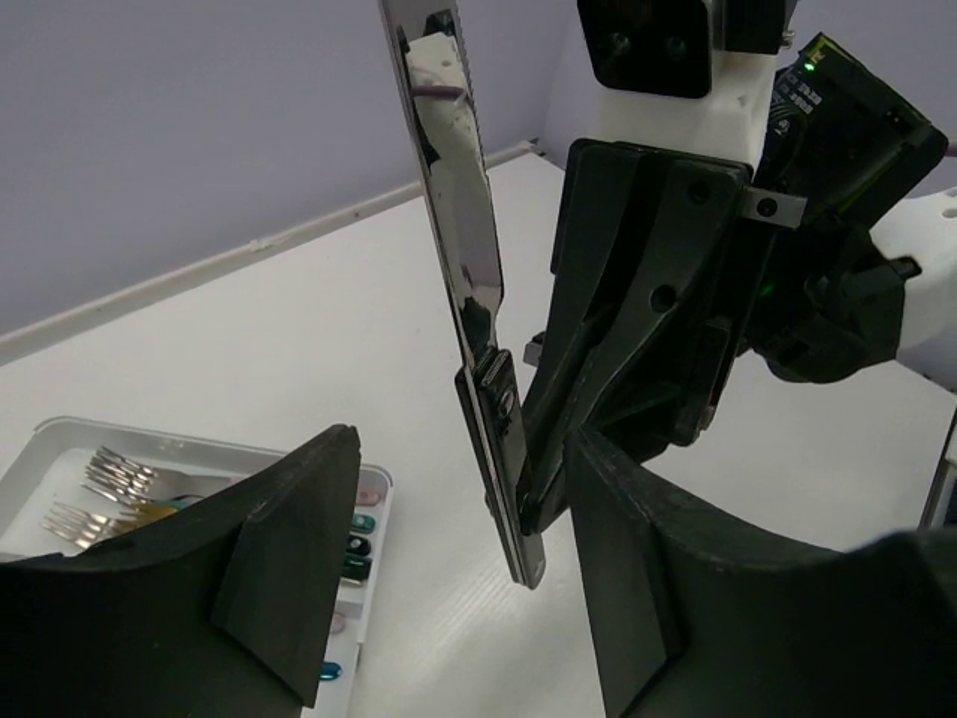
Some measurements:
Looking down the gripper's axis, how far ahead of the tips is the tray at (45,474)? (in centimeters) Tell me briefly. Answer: Approximately 13.1 cm.
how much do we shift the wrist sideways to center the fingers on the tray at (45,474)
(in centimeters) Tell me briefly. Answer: Probably 32.3 cm to the left.
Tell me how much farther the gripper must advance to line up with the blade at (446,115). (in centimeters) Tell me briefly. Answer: Something like 3.1 cm.
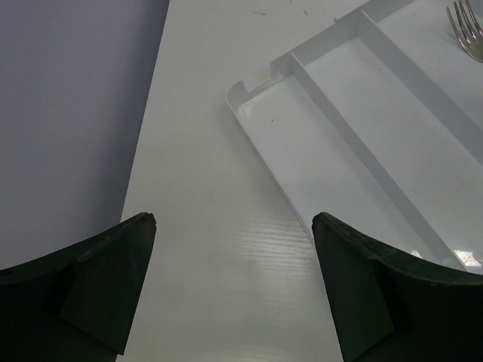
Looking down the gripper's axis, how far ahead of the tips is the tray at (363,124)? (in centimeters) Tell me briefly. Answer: Approximately 14.0 cm.
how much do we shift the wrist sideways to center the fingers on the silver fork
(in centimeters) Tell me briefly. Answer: Probably 22.2 cm to the right.
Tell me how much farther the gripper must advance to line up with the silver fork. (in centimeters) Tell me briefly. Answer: Something like 19.9 cm.
